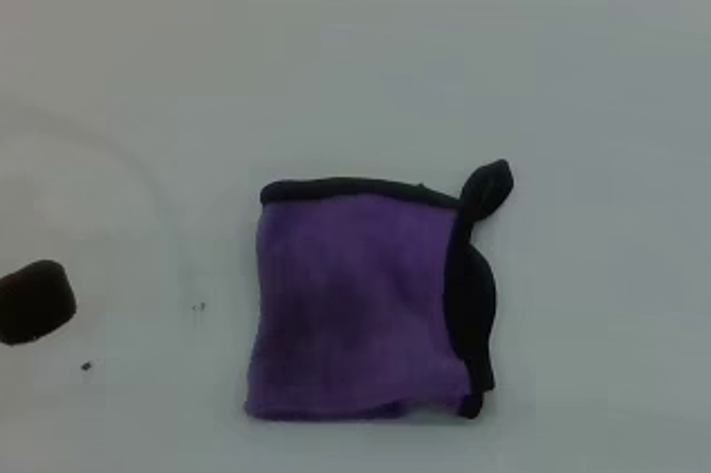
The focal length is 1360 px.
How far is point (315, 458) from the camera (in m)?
0.558
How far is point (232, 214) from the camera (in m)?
0.628
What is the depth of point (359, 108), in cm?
66.3
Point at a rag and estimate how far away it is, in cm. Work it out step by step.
Pixel: (357, 305)
Opposite edges: (259, 290), (496, 290)
Apparent span = 496 - 259 = 237 px
True span ≈ 10.4 cm
Depth = focal length × true span / apparent span = 1360 × 10.4 / 237 = 59.7 cm
